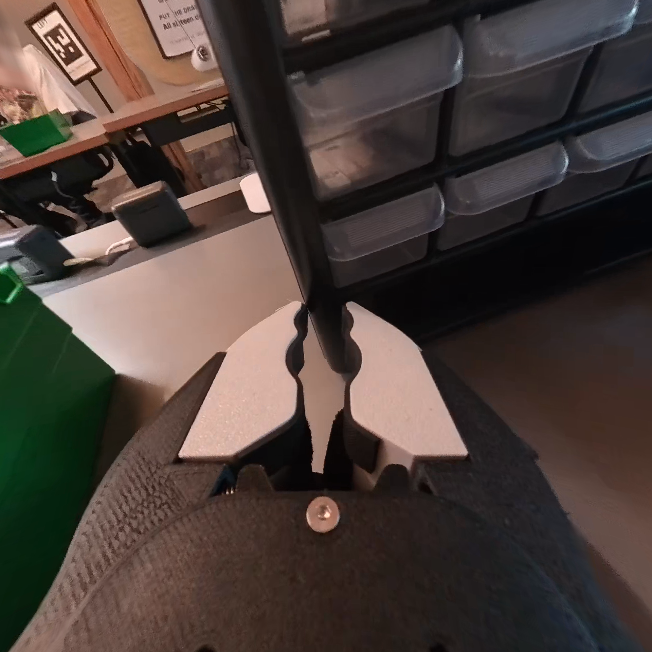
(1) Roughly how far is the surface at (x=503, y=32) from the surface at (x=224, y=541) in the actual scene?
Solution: 144 millimeters
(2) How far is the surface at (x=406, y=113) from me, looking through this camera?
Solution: 90 millimeters
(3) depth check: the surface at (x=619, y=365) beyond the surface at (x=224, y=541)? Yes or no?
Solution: Yes
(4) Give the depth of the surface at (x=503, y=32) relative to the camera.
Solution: 80 millimeters
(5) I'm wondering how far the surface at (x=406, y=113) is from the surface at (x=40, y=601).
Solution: 254 millimeters
